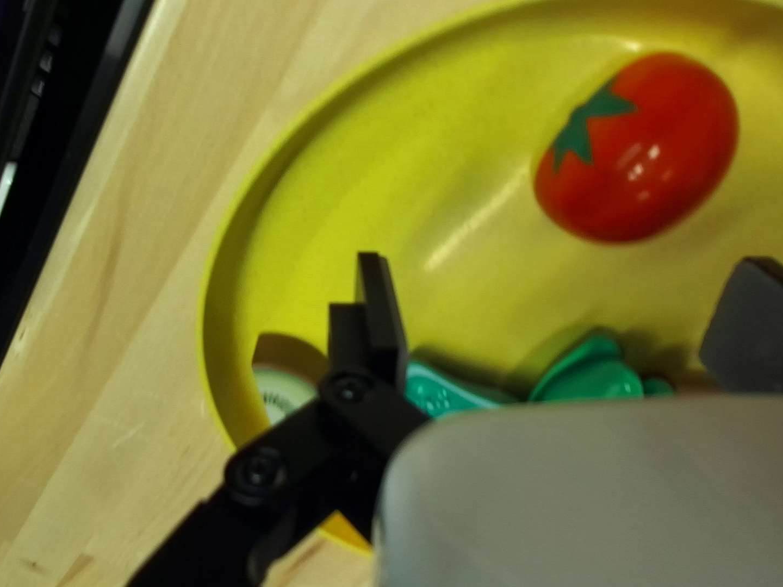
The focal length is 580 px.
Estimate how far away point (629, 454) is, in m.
0.071
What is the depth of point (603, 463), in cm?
7.0
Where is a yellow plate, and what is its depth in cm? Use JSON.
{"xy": [393, 178], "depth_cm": 19.3}
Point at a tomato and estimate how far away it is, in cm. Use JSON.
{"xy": [637, 157], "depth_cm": 15.8}
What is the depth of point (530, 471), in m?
0.069
